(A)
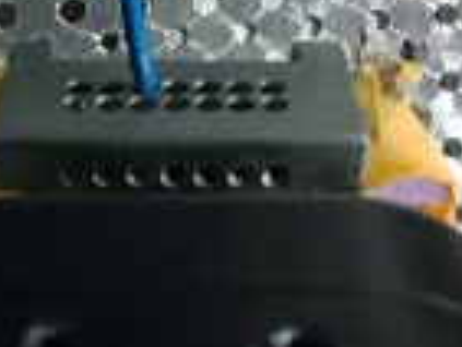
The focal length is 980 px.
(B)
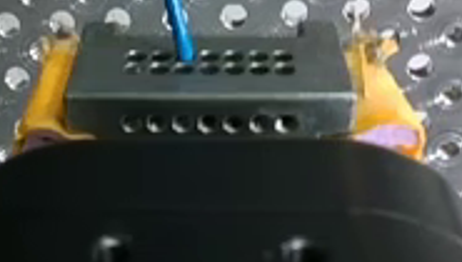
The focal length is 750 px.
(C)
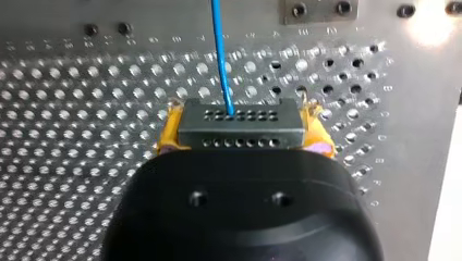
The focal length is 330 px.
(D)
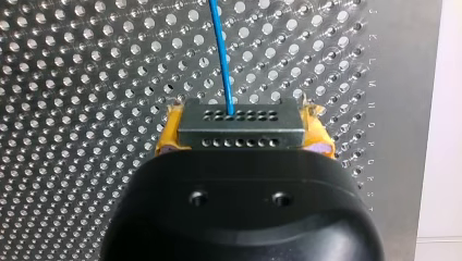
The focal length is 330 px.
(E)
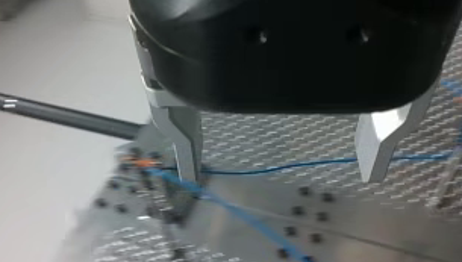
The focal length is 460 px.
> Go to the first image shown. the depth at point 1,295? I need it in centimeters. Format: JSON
{"estimate_cm": 7.6}
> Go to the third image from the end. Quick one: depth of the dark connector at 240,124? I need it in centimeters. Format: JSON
{"estimate_cm": 11.4}
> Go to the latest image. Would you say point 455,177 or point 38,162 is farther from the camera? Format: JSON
{"estimate": "point 38,162"}
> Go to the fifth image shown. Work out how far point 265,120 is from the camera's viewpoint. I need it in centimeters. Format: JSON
{"estimate_cm": 66.9}
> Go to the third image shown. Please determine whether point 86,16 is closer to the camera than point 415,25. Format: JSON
{"estimate": false}
